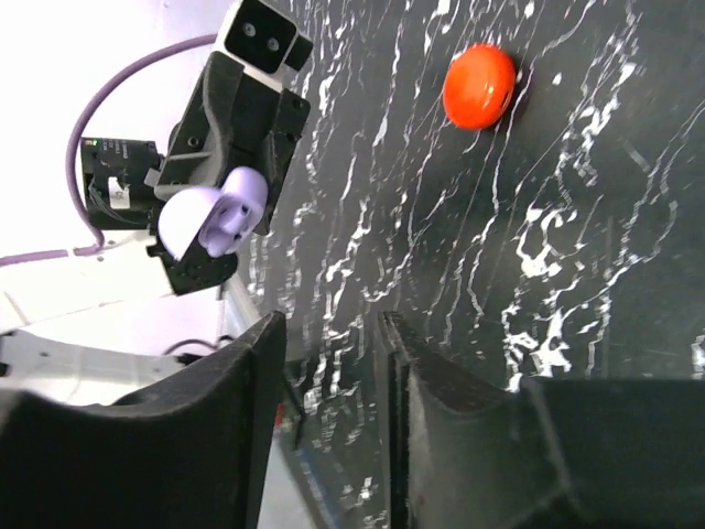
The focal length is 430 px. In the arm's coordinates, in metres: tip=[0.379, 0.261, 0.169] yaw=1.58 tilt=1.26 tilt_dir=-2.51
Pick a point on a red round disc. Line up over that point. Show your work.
Red round disc: pixel (480, 86)
Going straight down, the gripper lands at: (586, 302)
Offset right in the image ≈ -0.048 m
Offset up in the image ≈ 0.125 m
Image right, in the arm's axes = (cos(yaw), sin(yaw)) = (cos(1.58), sin(1.58)) = (-0.009, 1.000)
Image up, in the arm's axes = (-sin(yaw), cos(yaw)) = (-1.000, -0.009)
Move = offset right × image right + offset up × image up = -0.048 × (-0.009, 1.000) + 0.125 × (-1.000, -0.009) = (-0.125, -0.049) m
New position = tip + move = (0.379, 0.261) + (-0.125, -0.049) = (0.254, 0.212) m
Distance to move = √((-0.125)² + (-0.049)²) = 0.134 m
Already lined up (within 0.02 m)? 0.134 ≥ 0.02, so no
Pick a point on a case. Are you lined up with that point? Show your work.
Case: pixel (209, 215)
Going straight down, the gripper lands at: (586, 302)
Offset right in the image ≈ -0.062 m
Offset up in the image ≈ 0.041 m
Image right, in the arm's axes = (cos(yaw), sin(yaw)) = (cos(1.58), sin(1.58)) = (-0.009, 1.000)
Image up, in the arm's axes = (-sin(yaw), cos(yaw)) = (-1.000, -0.009)
Move = offset right × image right + offset up × image up = -0.062 × (-0.009, 1.000) + 0.041 × (-1.000, -0.009) = (-0.040, -0.062) m
New position = tip + move = (0.379, 0.261) + (-0.040, -0.062) = (0.339, 0.199) m
Distance to move = √((-0.040)² + (-0.062)²) = 0.074 m
Lined up (within 0.02 m)? 0.074 ≥ 0.02, so no
